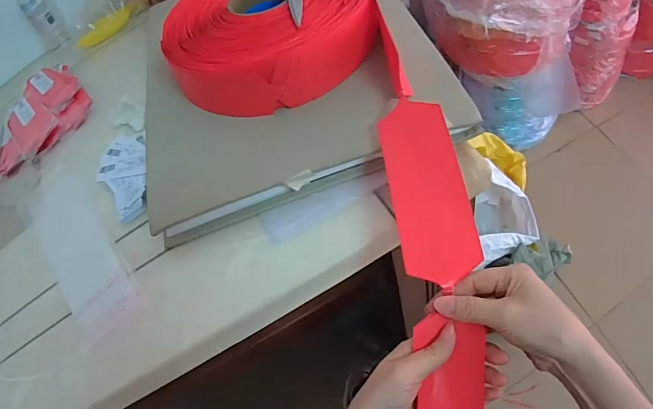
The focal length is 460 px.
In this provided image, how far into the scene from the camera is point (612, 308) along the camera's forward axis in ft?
3.479

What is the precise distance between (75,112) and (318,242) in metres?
0.475

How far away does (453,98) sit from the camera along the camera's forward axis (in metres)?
0.454

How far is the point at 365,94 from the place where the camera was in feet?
1.547

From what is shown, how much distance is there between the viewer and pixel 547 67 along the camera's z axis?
0.940m

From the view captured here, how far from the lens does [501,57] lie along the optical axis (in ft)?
3.113

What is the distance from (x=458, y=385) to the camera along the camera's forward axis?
32.9 centimetres

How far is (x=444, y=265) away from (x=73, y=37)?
0.814m

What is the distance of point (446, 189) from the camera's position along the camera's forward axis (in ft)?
1.220

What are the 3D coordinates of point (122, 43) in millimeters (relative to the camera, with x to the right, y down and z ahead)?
(-363, -290, 728)

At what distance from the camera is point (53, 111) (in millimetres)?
644

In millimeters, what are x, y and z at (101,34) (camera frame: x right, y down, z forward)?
(-421, -322, 747)

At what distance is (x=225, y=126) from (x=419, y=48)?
0.232 meters

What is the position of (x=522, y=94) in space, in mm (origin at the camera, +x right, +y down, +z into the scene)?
(460, -270, 1004)

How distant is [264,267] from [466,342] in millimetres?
197

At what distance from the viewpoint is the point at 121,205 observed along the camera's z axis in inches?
19.68

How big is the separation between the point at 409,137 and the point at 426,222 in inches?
3.12
